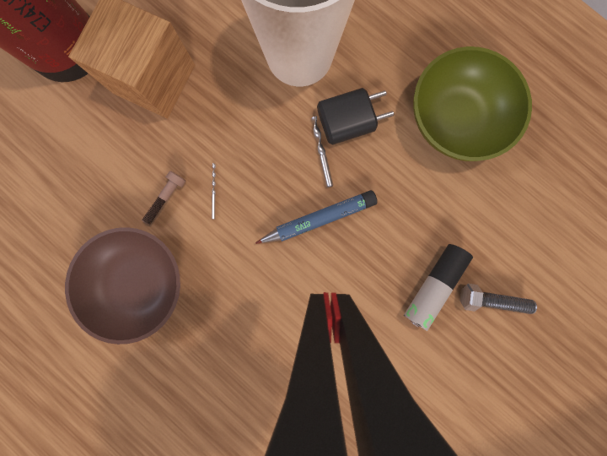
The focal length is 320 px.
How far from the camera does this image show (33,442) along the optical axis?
0.259 meters

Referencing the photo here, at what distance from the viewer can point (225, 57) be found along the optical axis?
282 mm

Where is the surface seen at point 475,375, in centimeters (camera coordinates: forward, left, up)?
(26.2, -14.3, -12.2)

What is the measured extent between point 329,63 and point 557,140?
0.210m

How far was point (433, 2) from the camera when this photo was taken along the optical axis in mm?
286

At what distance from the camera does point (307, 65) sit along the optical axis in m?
0.241

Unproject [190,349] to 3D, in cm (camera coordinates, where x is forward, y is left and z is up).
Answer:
(26.4, 9.4, -10.1)

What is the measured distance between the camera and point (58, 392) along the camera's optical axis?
26.2 cm

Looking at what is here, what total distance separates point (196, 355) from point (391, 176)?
225 mm

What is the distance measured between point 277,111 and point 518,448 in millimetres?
346

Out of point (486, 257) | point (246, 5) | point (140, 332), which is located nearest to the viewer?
point (246, 5)

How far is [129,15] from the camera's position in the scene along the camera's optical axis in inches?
8.98

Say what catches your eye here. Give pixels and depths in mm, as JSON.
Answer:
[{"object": "battery", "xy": [438, 286], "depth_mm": 247}, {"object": "bowl", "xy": [122, 285], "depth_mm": 264}, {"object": "charger", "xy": [350, 115], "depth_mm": 260}, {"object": "bolt", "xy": [163, 196], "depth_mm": 262}, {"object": "marker", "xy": [321, 217], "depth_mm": 259}]

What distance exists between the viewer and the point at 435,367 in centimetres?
26.3

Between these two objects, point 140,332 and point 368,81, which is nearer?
point 140,332

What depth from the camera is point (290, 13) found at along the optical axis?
7.01 inches

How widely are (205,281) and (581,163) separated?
34.0 cm

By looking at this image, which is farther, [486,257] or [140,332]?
[486,257]
